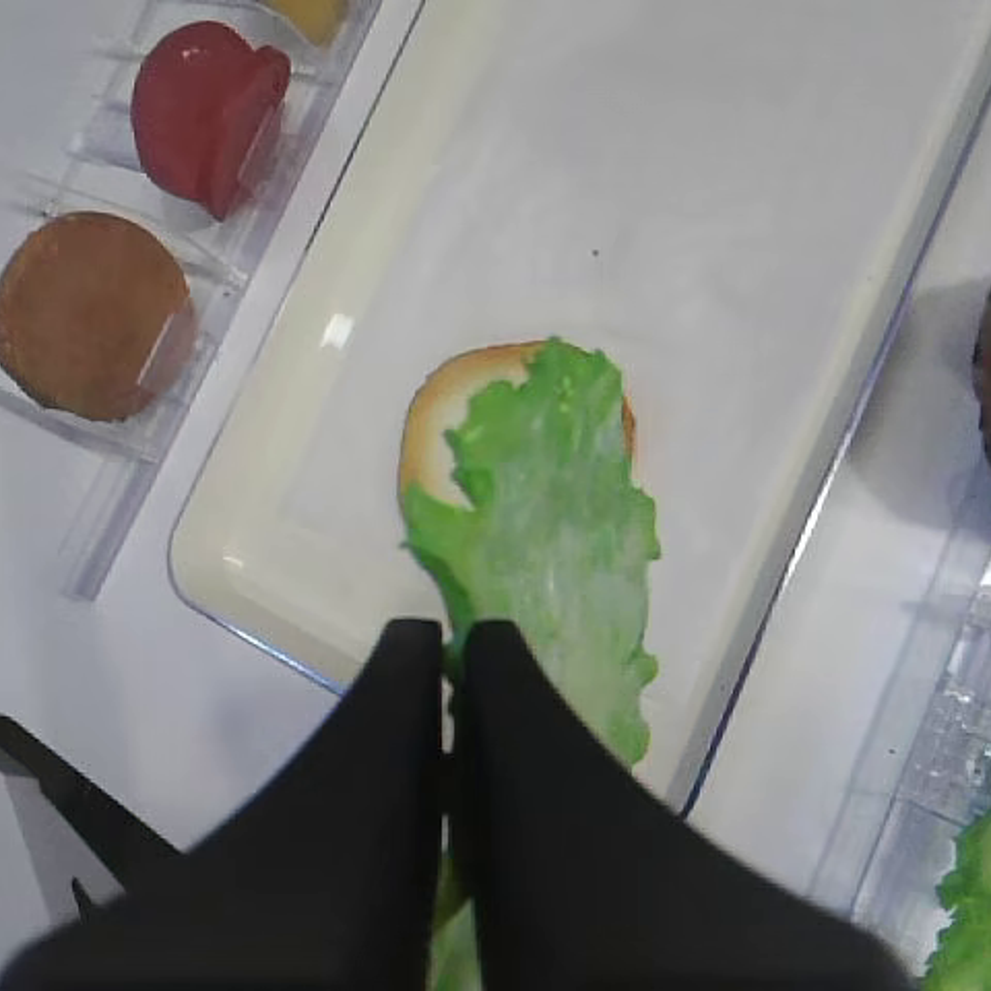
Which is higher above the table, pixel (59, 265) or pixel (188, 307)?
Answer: pixel (59, 265)
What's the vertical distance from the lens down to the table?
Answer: ~35.2 cm
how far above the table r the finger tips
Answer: ~24.2 cm
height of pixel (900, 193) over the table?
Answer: ~0.0 cm
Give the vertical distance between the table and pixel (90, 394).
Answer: ~4.8 cm
